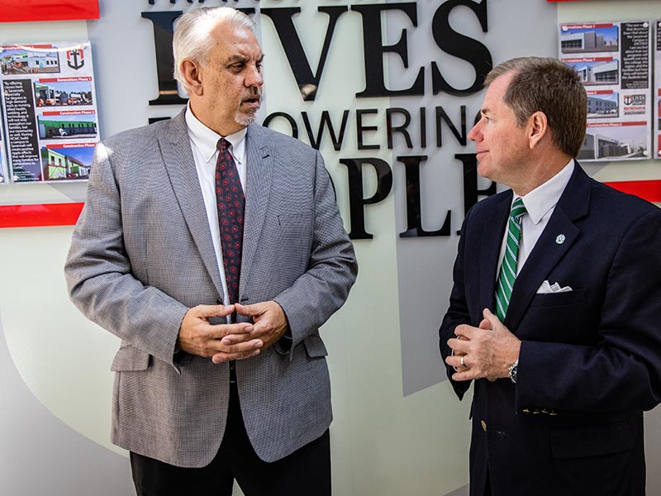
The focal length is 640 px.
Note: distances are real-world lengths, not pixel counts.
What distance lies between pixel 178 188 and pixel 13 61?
1144 mm

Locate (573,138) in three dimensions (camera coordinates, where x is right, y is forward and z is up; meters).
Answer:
(0.61, 1.59, 0.27)

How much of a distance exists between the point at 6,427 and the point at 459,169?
6.88ft

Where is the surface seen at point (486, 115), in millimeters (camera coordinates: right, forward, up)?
(410, 1675, 349)

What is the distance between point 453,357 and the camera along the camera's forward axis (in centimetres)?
163

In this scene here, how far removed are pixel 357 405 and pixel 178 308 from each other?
1.18 metres

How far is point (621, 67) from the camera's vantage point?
2.44 meters

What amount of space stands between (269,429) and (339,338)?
2.86 feet

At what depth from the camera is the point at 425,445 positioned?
8.71ft

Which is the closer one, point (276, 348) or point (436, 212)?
point (276, 348)

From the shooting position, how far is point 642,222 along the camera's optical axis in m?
1.45

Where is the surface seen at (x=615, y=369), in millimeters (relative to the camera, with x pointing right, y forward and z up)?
(646, 1434, -274)

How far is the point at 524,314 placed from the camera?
5.06ft

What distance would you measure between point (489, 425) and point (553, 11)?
5.43 feet

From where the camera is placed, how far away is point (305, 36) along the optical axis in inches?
96.2

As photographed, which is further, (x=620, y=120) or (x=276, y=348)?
(x=620, y=120)

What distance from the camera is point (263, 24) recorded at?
2.43 m

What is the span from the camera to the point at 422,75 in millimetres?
2449

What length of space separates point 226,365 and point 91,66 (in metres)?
1.35

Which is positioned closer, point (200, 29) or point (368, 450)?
point (200, 29)

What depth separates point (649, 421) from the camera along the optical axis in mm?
2649
